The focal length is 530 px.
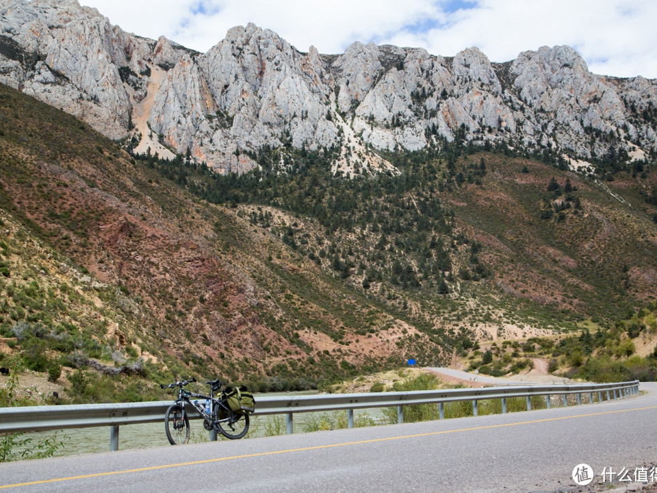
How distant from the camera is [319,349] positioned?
2199 inches

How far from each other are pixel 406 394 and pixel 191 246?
147ft

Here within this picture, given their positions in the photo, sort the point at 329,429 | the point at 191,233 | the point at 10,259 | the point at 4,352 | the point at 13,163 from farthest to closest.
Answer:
the point at 191,233, the point at 13,163, the point at 10,259, the point at 4,352, the point at 329,429

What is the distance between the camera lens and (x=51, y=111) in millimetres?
61815

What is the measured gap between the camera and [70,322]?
29253 mm

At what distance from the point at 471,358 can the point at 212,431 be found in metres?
51.7

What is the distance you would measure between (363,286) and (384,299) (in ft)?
14.0

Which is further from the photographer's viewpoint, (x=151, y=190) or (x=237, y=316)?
(x=151, y=190)

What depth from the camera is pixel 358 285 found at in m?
78.6

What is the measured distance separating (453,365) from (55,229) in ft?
142

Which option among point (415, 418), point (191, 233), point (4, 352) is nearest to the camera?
point (415, 418)

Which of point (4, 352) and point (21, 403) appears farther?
point (4, 352)

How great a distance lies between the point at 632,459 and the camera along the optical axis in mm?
7371

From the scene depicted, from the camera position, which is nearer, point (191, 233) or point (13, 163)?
point (13, 163)

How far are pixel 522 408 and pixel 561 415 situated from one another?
346 centimetres

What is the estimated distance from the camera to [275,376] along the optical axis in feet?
158

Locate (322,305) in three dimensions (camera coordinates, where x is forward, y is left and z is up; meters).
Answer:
(65.62, 0.73, -7.41)

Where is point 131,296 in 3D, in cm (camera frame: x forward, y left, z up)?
(4398, 1659, -419)

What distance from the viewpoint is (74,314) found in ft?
99.6

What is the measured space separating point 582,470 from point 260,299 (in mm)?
51534

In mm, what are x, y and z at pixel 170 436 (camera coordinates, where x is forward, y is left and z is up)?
(9581, 2907, -3485)

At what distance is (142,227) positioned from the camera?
51981mm

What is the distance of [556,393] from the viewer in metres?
17.5
